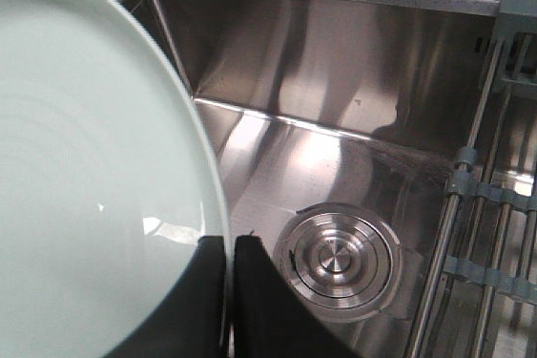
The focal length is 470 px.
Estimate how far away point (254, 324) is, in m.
0.077
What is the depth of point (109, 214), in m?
0.166
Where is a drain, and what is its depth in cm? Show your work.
Position in the image: (337, 253)
Endpoints: (297, 215), (386, 304)
Size in the image = sqrt((386 - 297)^2 + (304 - 215)^2) = 126 px
Actual size ≈ 13.6 cm
Distance = focal length * actual size / size in the image = 470 * 13.6 / 126 = 50.7 cm
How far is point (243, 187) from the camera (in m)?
0.598
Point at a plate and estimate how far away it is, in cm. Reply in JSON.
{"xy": [73, 188], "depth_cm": 17.1}
